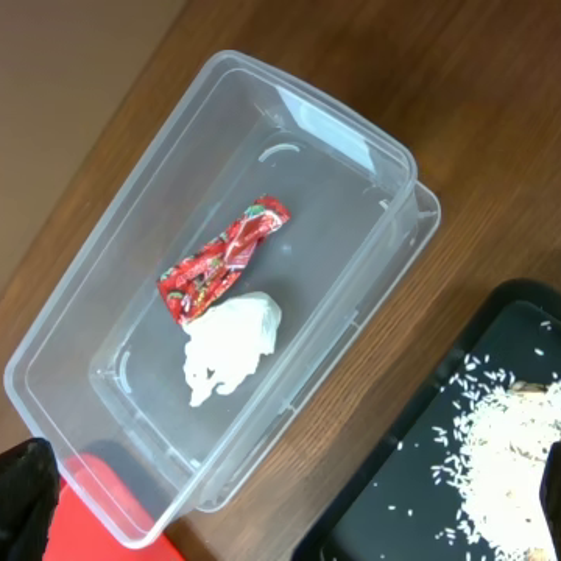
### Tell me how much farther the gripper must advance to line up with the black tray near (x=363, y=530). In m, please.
The black tray near (x=363, y=530) is 0.192 meters ahead.

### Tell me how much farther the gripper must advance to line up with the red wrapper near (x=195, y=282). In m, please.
The red wrapper near (x=195, y=282) is 0.325 meters ahead.

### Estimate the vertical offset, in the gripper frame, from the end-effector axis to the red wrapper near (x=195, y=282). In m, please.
It's 0.114 meters down in the gripper's frame.

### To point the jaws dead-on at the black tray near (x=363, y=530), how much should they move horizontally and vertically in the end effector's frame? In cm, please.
Shift 4.7 centimeters right and 25.6 centimeters down.

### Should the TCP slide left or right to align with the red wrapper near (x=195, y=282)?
I'm going with left.

